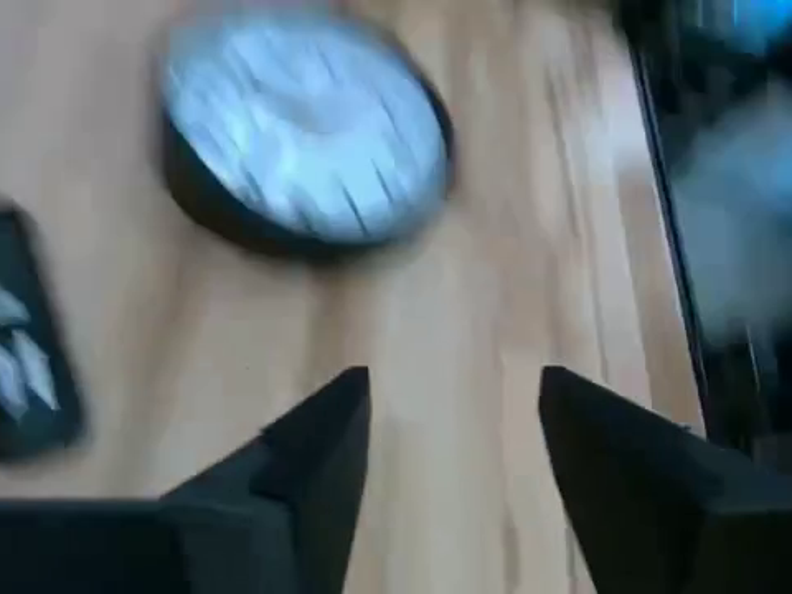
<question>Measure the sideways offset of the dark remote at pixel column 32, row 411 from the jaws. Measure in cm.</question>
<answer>Roughly 20.7 centimeters to the left for the dark remote at pixel column 32, row 411.</answer>
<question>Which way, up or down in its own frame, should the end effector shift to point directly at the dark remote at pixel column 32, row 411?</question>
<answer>In the gripper's own frame, the vertical direction toward the dark remote at pixel column 32, row 411 is down.</answer>
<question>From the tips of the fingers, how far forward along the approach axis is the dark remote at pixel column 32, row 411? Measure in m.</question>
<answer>Looks like 0.141 meters.</answer>
